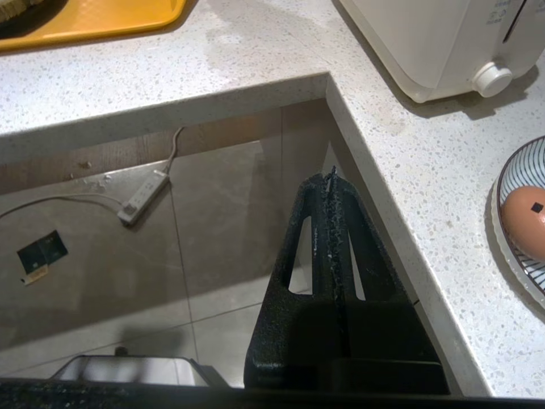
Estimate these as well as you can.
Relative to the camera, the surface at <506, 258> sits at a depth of 9.7 inches.
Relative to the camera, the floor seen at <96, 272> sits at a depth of 44.8 inches.
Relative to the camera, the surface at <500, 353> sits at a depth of 9.3 inches.
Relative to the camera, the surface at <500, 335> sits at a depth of 9.5 inches.
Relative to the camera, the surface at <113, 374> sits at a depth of 29.6 inches.
